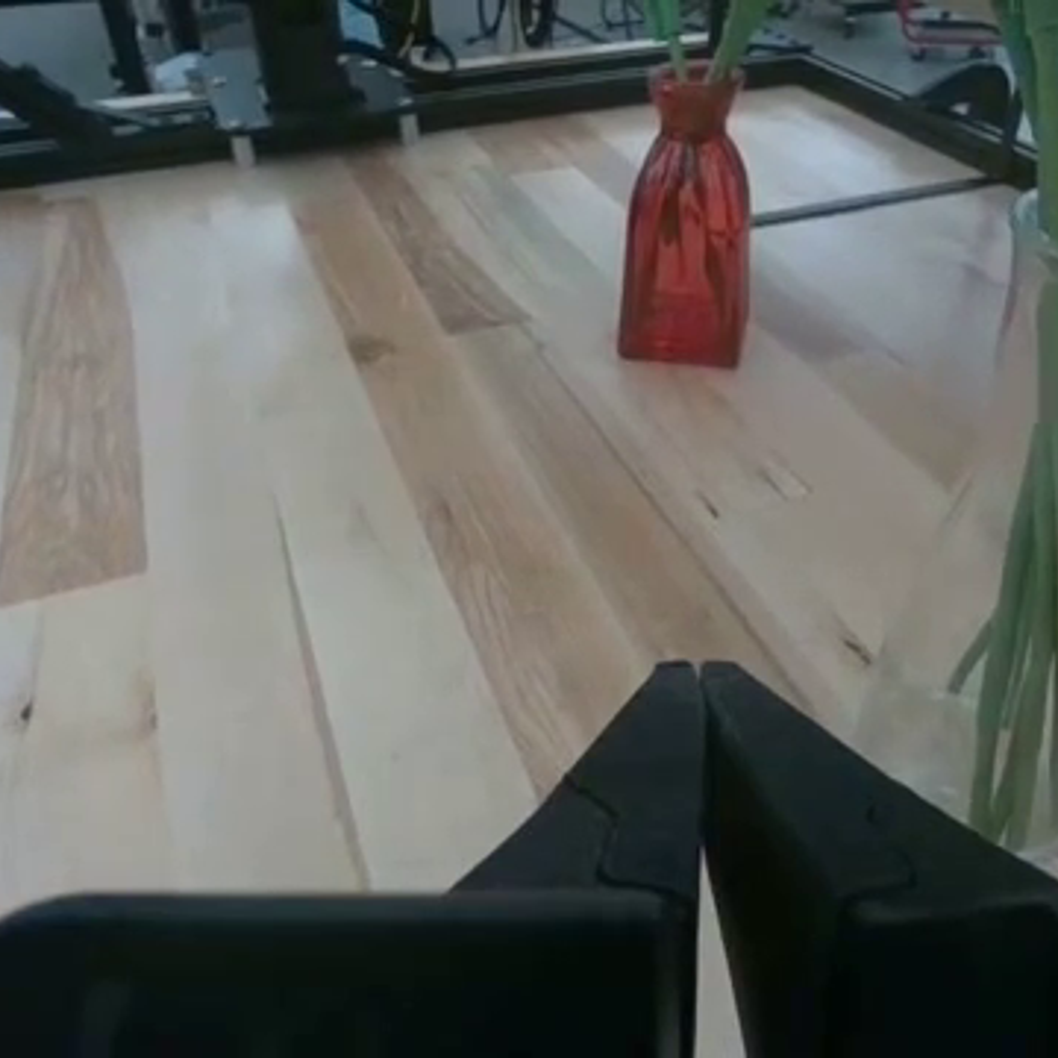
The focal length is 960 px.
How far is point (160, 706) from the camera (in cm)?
26.2
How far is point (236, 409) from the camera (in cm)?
37.9
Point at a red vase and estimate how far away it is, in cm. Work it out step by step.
Pixel: (692, 204)
Edge pixels: (679, 363), (704, 82)
Span in the image = √((704 - 679)² + (363 - 82)²) = 282 px
Actual span ≈ 10.6 cm
Distance = focal length × actual span / span in the image = 960 × 10.6 / 282 = 36.1 cm
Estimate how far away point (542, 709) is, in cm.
26.0
